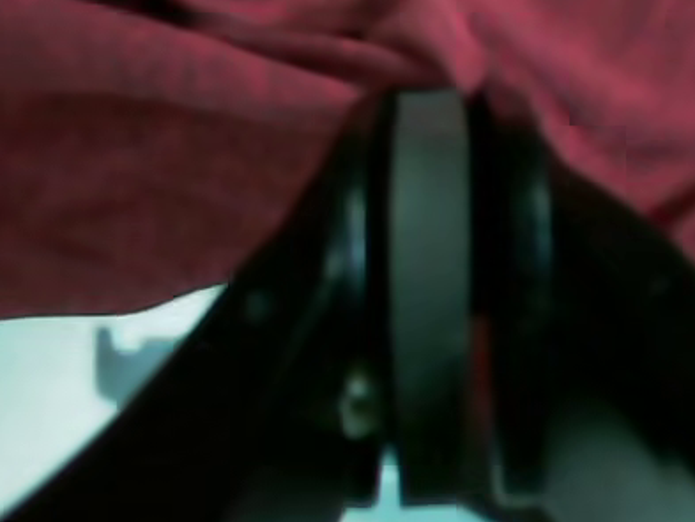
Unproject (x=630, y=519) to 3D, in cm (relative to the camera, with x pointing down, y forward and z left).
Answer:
(2.1, 7.7, -2.3)

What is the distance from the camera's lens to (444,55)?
18.2 cm

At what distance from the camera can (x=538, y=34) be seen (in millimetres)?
185

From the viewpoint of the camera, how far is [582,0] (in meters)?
0.186

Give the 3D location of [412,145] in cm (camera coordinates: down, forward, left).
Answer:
(-1.2, 9.6, -0.7)

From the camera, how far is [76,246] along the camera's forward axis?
7.49 inches

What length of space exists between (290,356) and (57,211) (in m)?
0.124

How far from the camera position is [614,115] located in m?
0.186

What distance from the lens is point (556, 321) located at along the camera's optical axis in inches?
3.51

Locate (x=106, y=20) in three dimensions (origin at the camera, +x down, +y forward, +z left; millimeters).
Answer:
(-44, 182, 43)

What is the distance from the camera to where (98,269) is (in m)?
0.190

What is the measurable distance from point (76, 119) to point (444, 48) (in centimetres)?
7.0

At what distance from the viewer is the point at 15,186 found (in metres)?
0.190

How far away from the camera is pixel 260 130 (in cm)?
18.3
